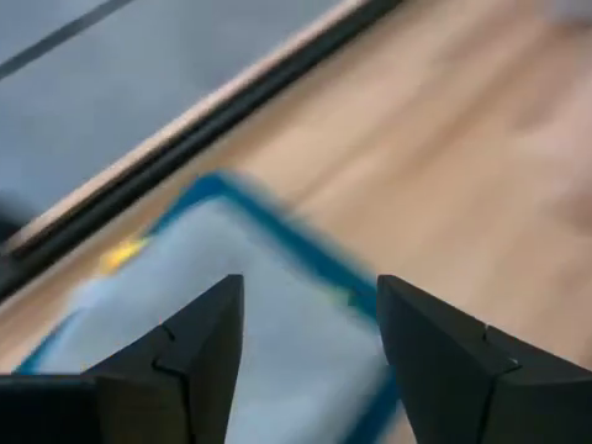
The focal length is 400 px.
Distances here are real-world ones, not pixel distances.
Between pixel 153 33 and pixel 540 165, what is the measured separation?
1653 millimetres

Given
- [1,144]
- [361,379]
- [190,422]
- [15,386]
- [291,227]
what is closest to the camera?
[15,386]

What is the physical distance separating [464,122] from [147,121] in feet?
4.352

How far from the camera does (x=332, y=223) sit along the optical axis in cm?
33.2

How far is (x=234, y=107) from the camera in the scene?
0.366 metres

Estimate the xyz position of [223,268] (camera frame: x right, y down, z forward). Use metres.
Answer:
(-0.056, 0.036, 0.306)

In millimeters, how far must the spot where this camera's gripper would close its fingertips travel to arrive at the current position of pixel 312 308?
193

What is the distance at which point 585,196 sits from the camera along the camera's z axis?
0.337 m

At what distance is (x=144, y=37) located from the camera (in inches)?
63.01

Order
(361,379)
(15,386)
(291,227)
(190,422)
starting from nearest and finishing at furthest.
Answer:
(15,386)
(190,422)
(361,379)
(291,227)

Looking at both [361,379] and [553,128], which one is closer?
[361,379]

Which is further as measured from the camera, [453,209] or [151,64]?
[151,64]

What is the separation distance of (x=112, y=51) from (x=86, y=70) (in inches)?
5.16

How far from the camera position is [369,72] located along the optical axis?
384 mm

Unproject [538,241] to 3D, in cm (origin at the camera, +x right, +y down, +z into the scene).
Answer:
(19.3, 1.5, 32.4)

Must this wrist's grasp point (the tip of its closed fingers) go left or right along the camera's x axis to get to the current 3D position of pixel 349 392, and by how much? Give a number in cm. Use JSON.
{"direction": "right", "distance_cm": 3.1}

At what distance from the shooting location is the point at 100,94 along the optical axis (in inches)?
59.03

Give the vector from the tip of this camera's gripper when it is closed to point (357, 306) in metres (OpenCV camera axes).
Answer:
(0.040, 0.044, 0.194)

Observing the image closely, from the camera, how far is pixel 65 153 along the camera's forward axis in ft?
4.609

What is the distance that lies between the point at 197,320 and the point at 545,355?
0.060m

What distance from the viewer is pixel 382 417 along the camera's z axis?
0.894 feet

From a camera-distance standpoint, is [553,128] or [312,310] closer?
[312,310]

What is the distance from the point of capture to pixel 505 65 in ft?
1.262

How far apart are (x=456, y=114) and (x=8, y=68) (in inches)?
72.05

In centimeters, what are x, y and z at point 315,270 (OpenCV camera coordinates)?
(1.5, 3.8, 31.4)

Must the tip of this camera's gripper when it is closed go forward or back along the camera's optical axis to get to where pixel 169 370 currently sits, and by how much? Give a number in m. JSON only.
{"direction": "back", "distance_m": 0.053}

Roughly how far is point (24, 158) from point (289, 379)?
4.997 feet
